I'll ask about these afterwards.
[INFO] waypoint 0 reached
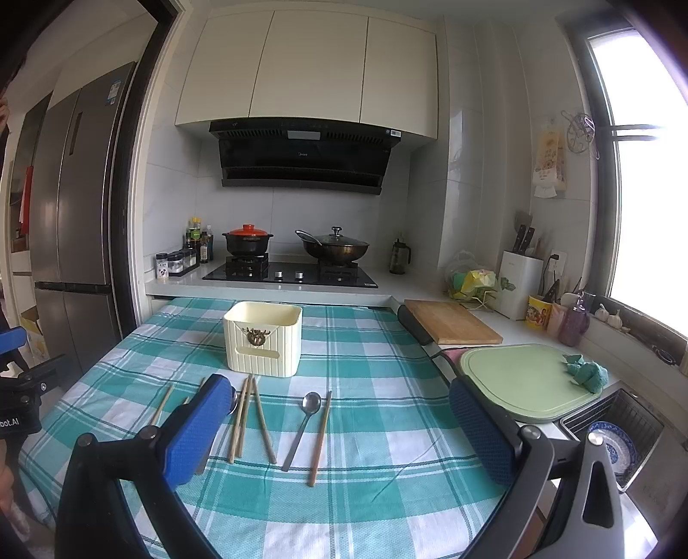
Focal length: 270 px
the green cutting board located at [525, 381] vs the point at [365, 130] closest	the green cutting board located at [525, 381]
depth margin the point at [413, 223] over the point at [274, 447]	103.8 centimetres
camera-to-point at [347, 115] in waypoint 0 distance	98.0 centimetres
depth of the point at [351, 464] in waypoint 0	34.6 centimetres
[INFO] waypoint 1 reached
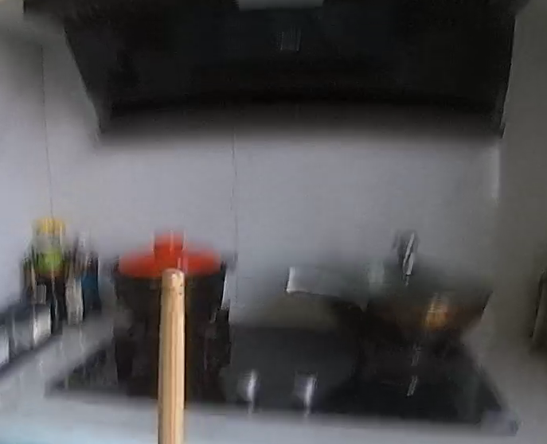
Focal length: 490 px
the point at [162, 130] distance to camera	107.0 centimetres
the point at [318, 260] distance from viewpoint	113.3 centimetres
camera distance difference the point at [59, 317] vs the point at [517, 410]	34.9 centimetres
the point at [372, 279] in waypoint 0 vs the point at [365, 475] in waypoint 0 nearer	the point at [365, 475] in waypoint 0
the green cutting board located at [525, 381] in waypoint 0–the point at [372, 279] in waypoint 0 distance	89.9 centimetres
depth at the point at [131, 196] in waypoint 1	118.2 centimetres
